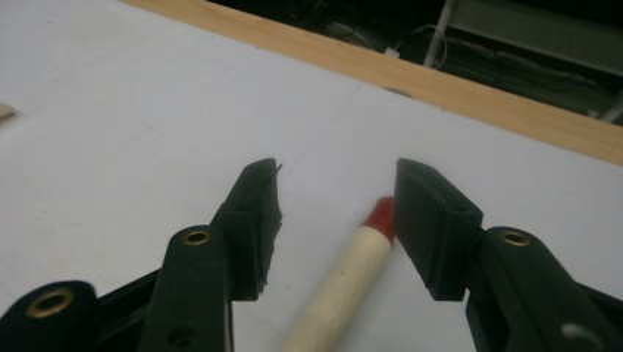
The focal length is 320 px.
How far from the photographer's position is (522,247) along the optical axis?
0.066 m

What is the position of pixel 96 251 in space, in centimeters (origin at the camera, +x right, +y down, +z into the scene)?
(-12.4, 4.4, 18.4)

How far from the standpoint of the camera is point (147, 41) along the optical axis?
341mm

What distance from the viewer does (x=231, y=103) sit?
278 mm

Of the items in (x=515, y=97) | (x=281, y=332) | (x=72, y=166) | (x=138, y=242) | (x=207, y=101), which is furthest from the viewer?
(x=515, y=97)

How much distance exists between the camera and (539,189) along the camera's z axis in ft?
0.748

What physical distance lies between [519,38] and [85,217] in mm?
1600

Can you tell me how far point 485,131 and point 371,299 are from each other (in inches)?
7.13

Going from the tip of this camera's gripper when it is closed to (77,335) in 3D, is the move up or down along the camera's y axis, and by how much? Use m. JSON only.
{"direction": "down", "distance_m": 0.019}

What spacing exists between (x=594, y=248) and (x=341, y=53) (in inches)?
11.61

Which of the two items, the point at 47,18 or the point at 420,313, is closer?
the point at 420,313

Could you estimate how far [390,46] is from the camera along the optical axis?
1.638 m

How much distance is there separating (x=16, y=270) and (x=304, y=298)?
15.9 centimetres

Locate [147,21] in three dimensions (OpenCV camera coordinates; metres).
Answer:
(-0.192, -0.182, 0.372)

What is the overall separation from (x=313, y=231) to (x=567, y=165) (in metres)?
0.206

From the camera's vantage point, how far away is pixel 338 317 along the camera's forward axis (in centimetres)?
15.0

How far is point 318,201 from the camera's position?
0.214m

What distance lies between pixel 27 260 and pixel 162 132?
0.384ft

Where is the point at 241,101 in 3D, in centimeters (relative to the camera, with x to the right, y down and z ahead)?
(-6.1, -6.5, 28.1)

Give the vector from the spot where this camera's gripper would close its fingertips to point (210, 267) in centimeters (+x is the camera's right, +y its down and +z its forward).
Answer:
(-2.8, 1.1, -5.1)

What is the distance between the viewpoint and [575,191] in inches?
8.97

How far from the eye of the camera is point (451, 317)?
16.9 centimetres

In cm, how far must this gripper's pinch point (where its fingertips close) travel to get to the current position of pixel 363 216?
10.1

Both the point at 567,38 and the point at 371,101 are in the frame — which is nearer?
the point at 371,101

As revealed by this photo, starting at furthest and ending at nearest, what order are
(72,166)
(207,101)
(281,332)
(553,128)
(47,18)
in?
(47,18), (553,128), (207,101), (72,166), (281,332)

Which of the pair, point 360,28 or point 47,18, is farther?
point 360,28

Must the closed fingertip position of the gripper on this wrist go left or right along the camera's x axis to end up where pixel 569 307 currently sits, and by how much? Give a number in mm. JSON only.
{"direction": "right", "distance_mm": 33}
